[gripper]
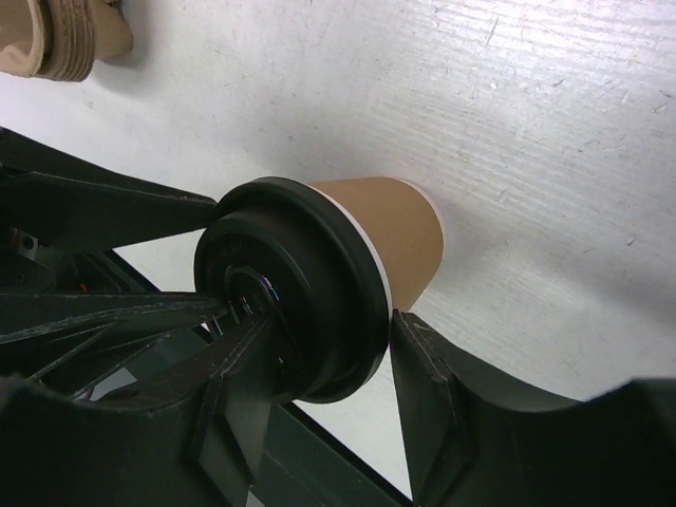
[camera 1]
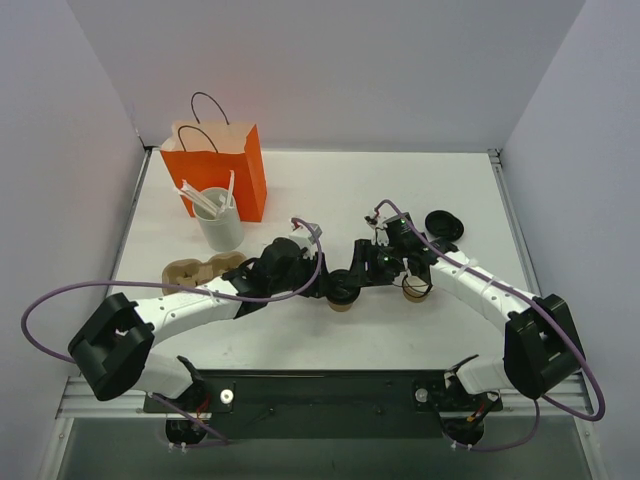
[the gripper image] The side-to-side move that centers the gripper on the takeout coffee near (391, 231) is 2.5 centimetres to the right.
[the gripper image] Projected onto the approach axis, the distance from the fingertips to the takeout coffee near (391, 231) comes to 2.8 centimetres.
